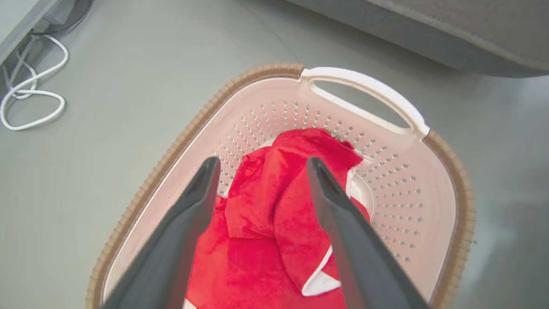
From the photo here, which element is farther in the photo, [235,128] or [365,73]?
[365,73]

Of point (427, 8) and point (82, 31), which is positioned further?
point (82, 31)

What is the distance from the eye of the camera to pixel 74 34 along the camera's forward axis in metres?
0.44

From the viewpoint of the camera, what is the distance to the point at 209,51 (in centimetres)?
40.4

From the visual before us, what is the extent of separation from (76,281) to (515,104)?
72.1 centimetres

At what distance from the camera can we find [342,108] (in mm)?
211

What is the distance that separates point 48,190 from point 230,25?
436 mm

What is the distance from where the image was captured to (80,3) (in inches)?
18.03

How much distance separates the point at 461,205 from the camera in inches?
6.49

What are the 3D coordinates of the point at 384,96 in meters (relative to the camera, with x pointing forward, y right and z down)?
(0.172, 0.084, -0.044)

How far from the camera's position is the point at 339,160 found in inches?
10.83

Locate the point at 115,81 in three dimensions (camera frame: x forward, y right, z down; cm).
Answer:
(40.7, -29.7, -13.7)

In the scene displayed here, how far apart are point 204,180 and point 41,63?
0.61 meters

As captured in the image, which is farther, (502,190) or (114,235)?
(502,190)

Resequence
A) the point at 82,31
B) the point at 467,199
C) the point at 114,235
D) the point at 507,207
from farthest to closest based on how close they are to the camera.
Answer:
1. the point at 82,31
2. the point at 507,207
3. the point at 114,235
4. the point at 467,199

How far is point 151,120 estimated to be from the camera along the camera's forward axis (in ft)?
1.25

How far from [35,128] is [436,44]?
2.188 feet

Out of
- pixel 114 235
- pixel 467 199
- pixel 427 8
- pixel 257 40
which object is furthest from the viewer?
pixel 257 40

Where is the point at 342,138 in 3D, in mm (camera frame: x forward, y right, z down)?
(258, 77, -19)

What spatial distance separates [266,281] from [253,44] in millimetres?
369

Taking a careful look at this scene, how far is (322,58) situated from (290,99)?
7.40 inches

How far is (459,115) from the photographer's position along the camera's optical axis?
33.2 centimetres

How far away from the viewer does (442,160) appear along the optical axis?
0.577 ft
